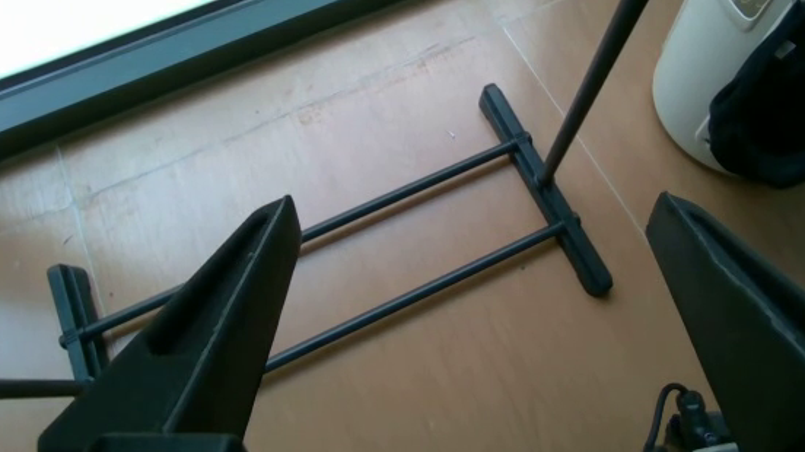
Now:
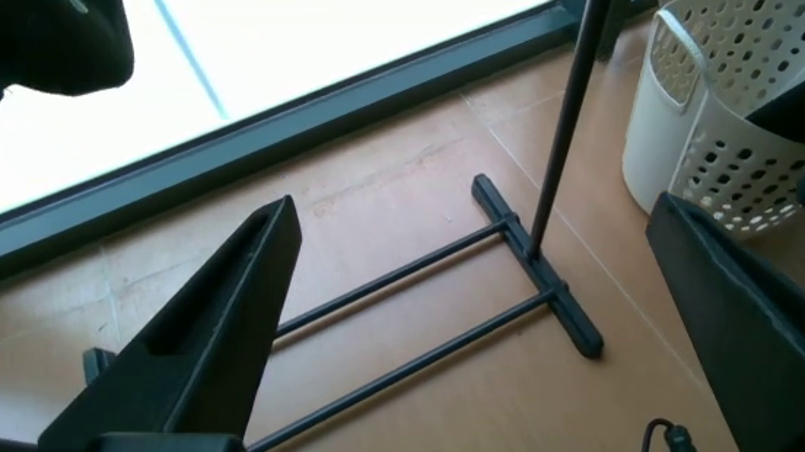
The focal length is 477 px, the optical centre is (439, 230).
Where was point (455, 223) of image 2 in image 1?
[459, 140]
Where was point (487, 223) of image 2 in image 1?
[495, 143]
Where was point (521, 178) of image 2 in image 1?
[534, 88]
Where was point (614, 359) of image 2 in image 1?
[623, 300]
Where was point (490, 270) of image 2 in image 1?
[495, 196]
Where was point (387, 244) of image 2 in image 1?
[381, 160]
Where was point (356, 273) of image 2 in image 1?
[346, 192]
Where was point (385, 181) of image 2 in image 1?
[382, 86]
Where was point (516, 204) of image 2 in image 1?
[528, 120]
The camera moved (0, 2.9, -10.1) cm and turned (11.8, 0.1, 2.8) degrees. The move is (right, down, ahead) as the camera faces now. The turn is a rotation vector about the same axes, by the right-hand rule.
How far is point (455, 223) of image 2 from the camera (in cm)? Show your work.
Match in image 1: (459, 140)
Lens distortion: small
With the camera's turn undone = (459, 140) rotated by (-11.8, -0.1, -2.8) degrees = (456, 238)
Disparity in y = 238 − 223 = 15 px
Pixels from centre = 238 − 230 = 8 px
Depth = (focal length × move down − pixels from centre × move ahead) ÷ disparity = (477 × 2.9 − 8 × (-10.1)) ÷ 15 = (1383.3 − (-80.8)) ÷ 15 = 1464.1 ÷ 15 = 97.6 cm
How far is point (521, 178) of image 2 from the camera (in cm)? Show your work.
Match in image 1: (534, 88)
Lens distortion: small
With the camera's turn undone = (534, 88) rotated by (-11.8, -0.1, -2.8) degrees = (525, 186)
Disparity in y = 186 − 178 = 8 px, too small to triangulate
Depth by eye ≈ 101.1 cm
